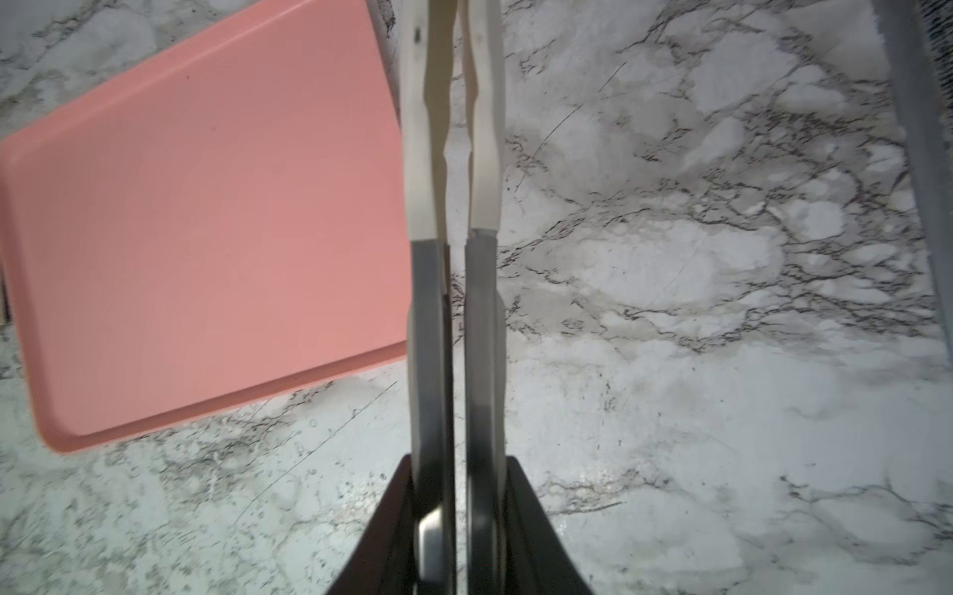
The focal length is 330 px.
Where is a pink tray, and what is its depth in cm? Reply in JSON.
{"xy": [206, 249], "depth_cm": 26.8}
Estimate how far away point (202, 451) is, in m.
0.27
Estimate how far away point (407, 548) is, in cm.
7.2
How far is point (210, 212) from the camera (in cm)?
26.8
